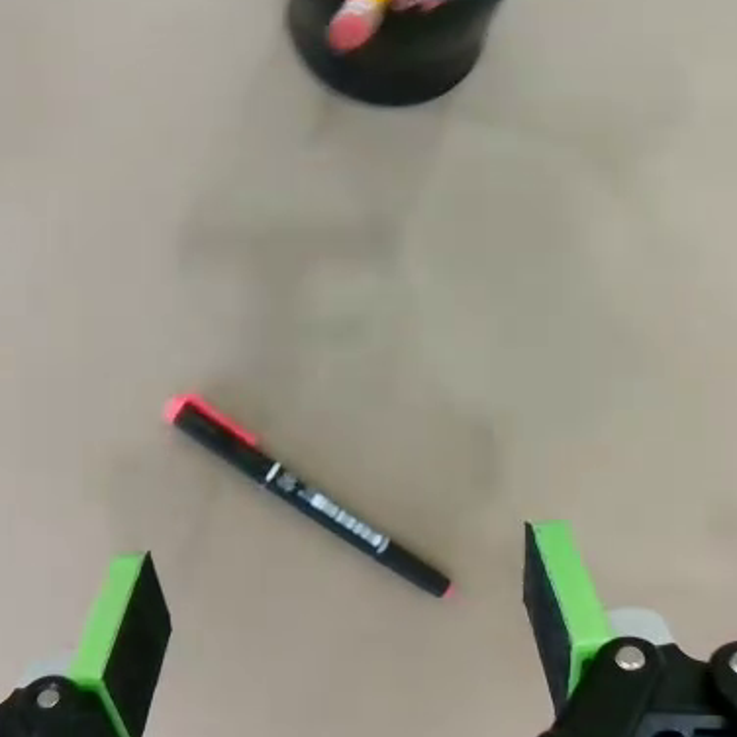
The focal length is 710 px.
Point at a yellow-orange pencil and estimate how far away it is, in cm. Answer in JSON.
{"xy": [361, 12], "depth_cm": 13.1}
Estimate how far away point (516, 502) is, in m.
0.283
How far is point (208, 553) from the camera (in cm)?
28.5
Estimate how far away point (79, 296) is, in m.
0.279
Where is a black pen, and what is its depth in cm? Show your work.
Location: (222, 436)
Edges: (169, 400), (450, 594)
Size in the image = √((450 − 169)² + (594 − 400)²) = 341 px
Real size ≈ 13.7 cm
Depth = focal length × real size ÷ size in the image = 710 × 13.7 ÷ 341 = 28.5 cm
